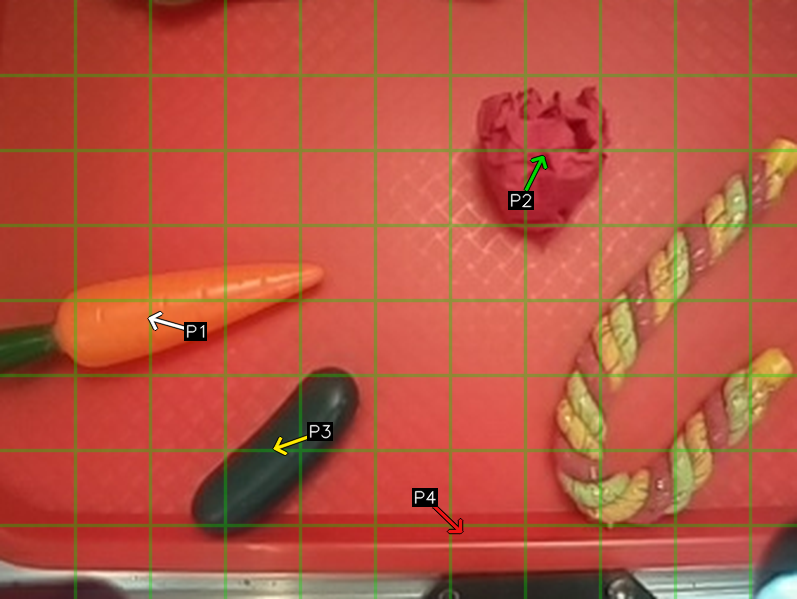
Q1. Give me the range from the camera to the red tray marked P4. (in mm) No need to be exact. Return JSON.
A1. {"value_mm": 270}

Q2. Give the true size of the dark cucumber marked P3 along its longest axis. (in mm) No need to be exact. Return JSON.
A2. {"value_mm": 72}

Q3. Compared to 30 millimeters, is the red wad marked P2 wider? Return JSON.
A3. {"value": true}

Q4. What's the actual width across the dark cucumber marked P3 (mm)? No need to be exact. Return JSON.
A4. {"value_mm": 22}

